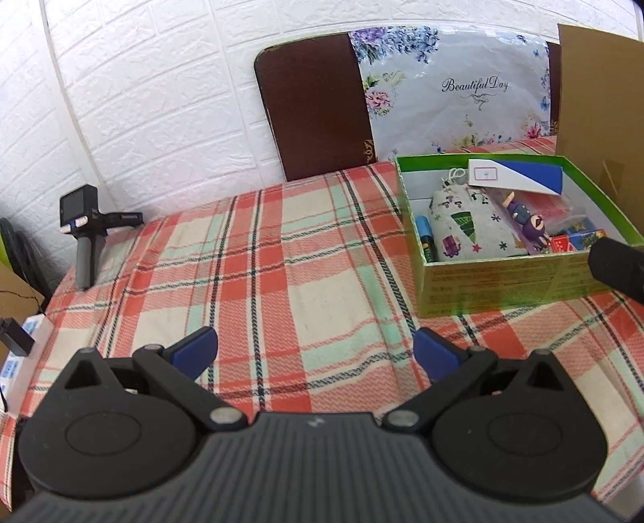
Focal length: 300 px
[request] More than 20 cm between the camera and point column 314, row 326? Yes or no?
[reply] Yes
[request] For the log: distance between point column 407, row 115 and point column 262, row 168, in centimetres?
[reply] Looks like 28.3 cm.
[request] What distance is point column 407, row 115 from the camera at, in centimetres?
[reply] About 47.4 cm.
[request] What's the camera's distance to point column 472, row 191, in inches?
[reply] Its depth is about 11.7 in.
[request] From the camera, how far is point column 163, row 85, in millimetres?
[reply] Its depth is about 404 mm.
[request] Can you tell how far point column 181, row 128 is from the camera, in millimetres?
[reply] Estimated at 460 mm.
